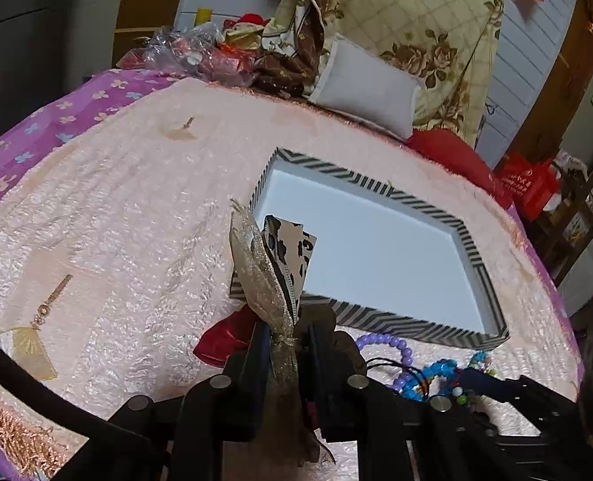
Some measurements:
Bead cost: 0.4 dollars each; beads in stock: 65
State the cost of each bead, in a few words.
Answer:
0.4 dollars each
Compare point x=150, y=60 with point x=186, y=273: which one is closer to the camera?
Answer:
Point x=186, y=273.
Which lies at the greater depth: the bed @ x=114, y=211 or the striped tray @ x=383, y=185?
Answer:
The striped tray.
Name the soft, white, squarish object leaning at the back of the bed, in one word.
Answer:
Pillow
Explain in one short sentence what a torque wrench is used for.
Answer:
A torque wrench tightens bolts or nuts to a specific torque.
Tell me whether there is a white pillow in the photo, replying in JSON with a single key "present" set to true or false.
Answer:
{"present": true}
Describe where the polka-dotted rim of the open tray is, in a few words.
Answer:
The tray's rim is striped, not polka-dotted.
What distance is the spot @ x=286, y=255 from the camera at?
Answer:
About 13.3 cm.
